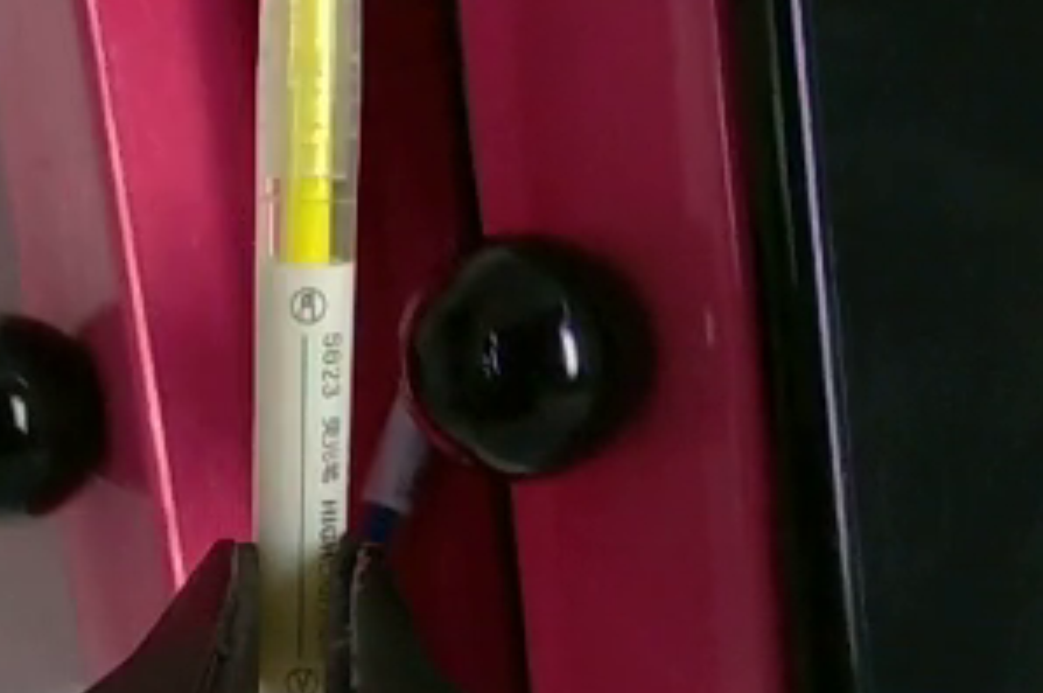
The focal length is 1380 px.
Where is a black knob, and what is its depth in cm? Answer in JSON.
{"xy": [1, 421], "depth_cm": 18.8}
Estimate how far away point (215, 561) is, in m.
0.14
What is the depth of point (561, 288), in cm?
16.0
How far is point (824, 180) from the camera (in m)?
0.15
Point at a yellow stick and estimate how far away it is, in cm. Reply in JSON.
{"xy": [313, 89], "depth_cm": 13.6}
